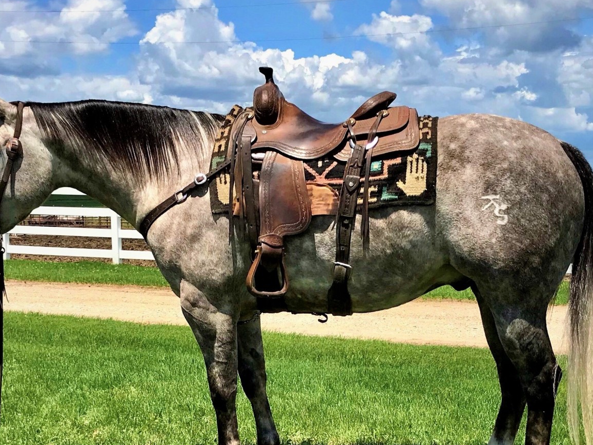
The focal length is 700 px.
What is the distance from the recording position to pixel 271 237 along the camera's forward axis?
3922mm

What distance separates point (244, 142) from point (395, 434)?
2.62m

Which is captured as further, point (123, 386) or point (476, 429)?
point (123, 386)

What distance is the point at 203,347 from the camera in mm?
4262

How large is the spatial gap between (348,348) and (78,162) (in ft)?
16.9

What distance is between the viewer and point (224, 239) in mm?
4122

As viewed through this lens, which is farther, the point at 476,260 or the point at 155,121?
the point at 155,121

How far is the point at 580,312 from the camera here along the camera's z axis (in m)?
4.09

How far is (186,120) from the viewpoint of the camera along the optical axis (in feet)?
14.9

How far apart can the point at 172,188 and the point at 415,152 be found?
1492 mm

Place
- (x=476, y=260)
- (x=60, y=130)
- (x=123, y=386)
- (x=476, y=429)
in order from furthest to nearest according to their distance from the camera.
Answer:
(x=123, y=386) → (x=476, y=429) → (x=60, y=130) → (x=476, y=260)

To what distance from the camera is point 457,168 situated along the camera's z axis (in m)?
3.83

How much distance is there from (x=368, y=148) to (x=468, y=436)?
2582 mm

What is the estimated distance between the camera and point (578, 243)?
161 inches

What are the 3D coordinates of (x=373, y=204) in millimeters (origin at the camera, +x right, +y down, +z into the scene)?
(428, -99, 3863)

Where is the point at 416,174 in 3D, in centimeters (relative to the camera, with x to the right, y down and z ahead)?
(66, -26, 383)

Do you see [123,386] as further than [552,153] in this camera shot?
Yes

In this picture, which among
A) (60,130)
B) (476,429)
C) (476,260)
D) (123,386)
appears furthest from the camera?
(123,386)

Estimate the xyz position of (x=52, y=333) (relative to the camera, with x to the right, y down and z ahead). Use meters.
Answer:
(-3.26, 1.49, 9.45)

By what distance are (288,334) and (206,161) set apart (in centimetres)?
608

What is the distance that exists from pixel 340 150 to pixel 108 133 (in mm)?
1517

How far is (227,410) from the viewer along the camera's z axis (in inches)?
165

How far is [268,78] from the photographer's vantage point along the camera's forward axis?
14.1 ft
